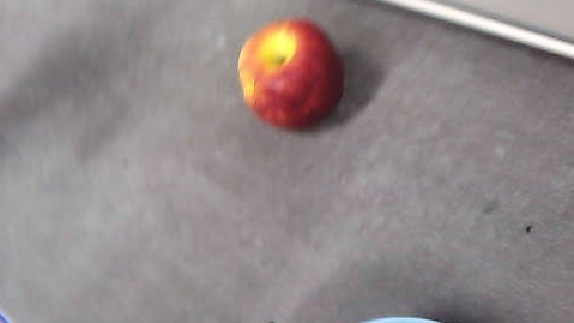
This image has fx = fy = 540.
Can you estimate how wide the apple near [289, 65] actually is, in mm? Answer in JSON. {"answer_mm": 69}
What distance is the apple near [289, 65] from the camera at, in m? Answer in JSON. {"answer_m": 0.354}
